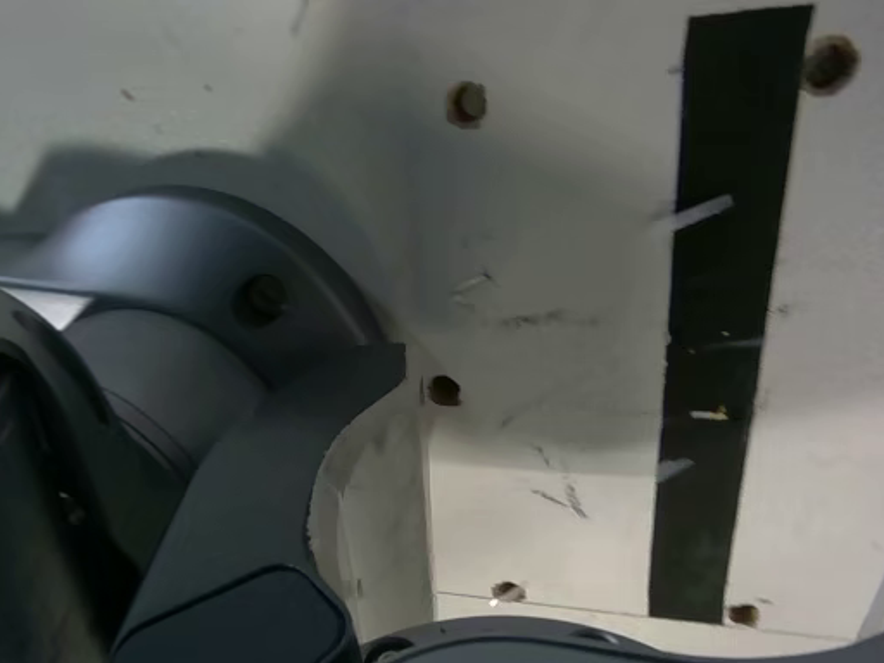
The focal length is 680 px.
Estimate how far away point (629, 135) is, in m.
0.133
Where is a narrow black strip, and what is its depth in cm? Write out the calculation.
Pixel: (724, 309)
Opposite edges: (670, 302), (767, 316)
Apparent span = √((767 − 670)² + (316 − 302)²) = 98 px
Real span ≈ 2.0 cm
Depth = focal length × real span / apparent span = 680 × 2.0 / 98 = 13.9 cm
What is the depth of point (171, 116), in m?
0.156
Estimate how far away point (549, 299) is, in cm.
15.5
